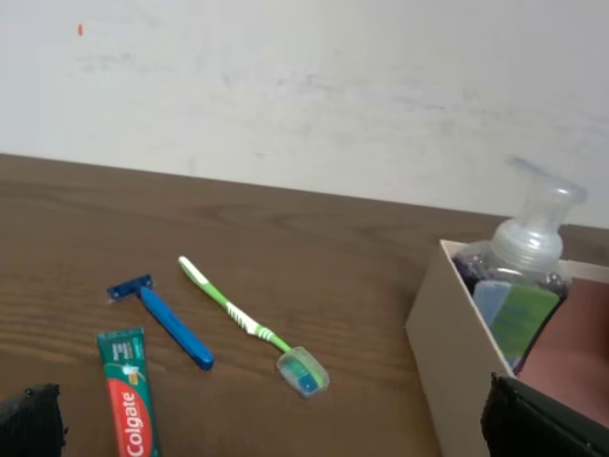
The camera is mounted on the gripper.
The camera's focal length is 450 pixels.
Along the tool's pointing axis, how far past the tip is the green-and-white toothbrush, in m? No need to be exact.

0.18 m.

